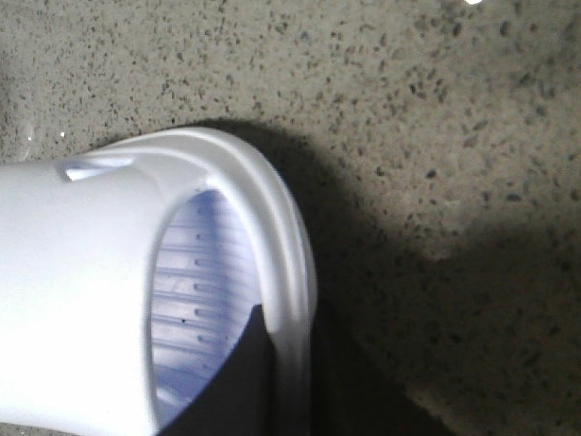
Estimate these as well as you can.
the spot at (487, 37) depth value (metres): 0.11
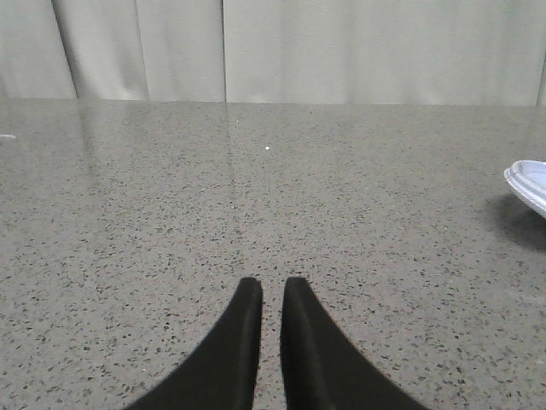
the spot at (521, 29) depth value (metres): 0.55
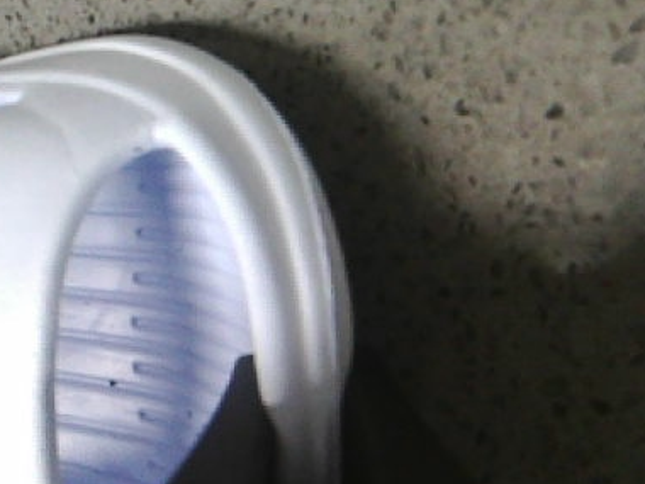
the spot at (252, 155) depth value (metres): 0.12
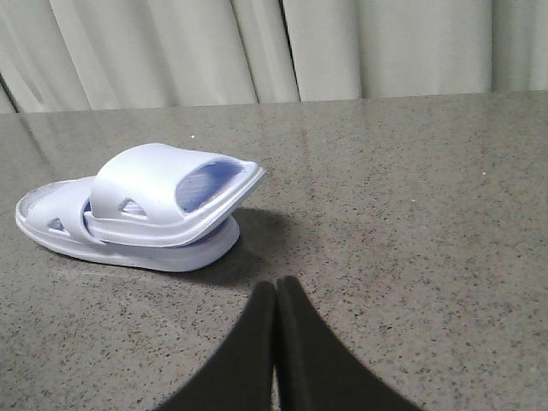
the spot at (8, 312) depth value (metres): 0.36
